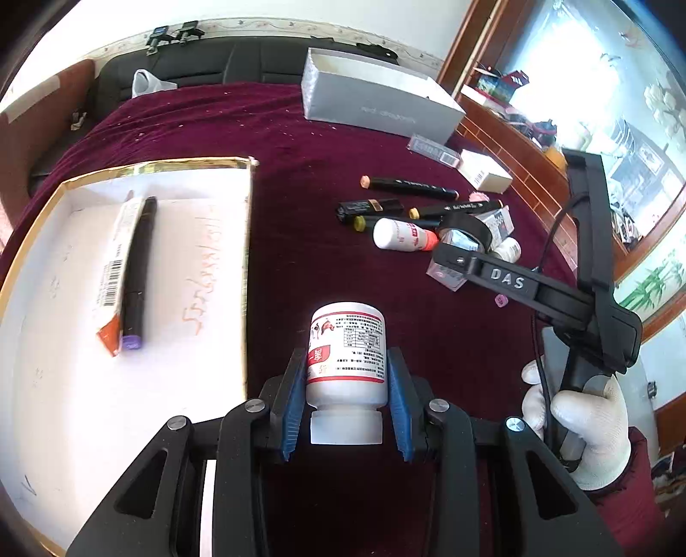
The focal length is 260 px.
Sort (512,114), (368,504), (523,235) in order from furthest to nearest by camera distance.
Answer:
(512,114), (523,235), (368,504)

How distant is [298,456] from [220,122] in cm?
42.4

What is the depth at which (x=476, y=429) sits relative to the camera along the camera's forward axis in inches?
2.67

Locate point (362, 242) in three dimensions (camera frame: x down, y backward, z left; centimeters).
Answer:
(-4.2, -23.4, -1.6)

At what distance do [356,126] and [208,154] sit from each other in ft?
0.866

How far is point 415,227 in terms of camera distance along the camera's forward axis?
22.8 cm

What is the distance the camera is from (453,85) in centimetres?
115.5

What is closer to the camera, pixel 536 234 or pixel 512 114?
pixel 536 234

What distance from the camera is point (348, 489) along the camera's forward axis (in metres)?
0.121

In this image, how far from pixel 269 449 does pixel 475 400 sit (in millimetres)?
172

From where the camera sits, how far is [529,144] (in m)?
0.746

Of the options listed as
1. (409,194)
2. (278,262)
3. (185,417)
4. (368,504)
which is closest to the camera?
(185,417)

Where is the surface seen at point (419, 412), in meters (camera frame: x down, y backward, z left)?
(0.038, -0.074, -0.023)

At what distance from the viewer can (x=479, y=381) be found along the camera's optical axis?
18.4cm

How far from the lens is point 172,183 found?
0.191 m

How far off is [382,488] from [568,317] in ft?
0.464

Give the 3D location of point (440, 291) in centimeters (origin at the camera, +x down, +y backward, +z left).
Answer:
(0.2, -22.6, -8.6)

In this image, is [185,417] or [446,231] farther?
[446,231]

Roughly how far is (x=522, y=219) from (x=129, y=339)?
0.554 meters

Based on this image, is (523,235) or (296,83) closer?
(523,235)

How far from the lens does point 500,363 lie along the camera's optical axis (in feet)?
0.658

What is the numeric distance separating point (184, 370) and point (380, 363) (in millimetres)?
117

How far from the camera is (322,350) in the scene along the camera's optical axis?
0.333 ft
